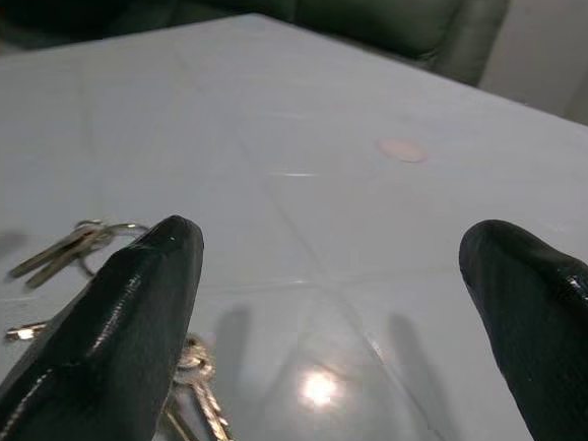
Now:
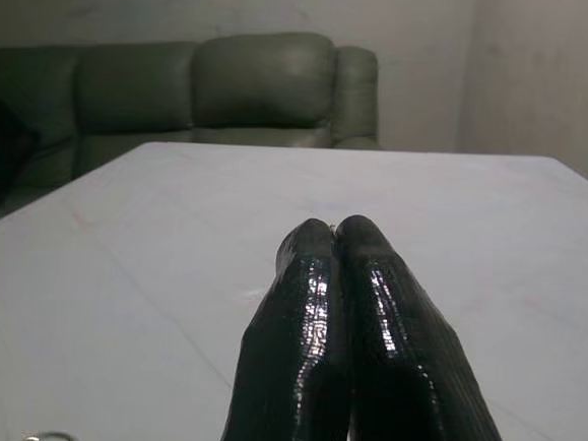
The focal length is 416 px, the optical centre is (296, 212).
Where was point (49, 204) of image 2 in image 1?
[153, 39]
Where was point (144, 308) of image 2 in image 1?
[237, 154]
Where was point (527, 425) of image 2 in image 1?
out of view
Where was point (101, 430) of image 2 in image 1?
hidden
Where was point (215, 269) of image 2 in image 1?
[310, 144]
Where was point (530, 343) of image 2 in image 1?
out of view
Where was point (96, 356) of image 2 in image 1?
[189, 179]
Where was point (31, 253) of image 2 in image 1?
[134, 75]
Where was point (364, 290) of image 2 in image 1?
on the gripper
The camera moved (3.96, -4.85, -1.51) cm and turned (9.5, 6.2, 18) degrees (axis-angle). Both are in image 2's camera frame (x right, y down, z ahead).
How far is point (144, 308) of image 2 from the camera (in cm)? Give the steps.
Same point in image 1: (237, 154)
Lens distortion: small
With the camera's turn undone = (237, 154) rotated by (-9.5, -6.2, -18) degrees = (187, 250)
Disparity in y = 250 - 308 = -58 px
Pixels from centre = 250 - 212 = 38 px
Depth = (focal length * move down - pixels from centre * move ahead) / disparity = (416 * (-4.85) - 38 * (-1.51)) / (-58) = (-2017.6 - (-57.38)) / (-58) = -1960.22 / (-58) = 33.8 cm
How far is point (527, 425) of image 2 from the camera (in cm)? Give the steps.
Same point in image 1: out of view, so can't triangulate
Depth by eye ≈ 23.4 cm
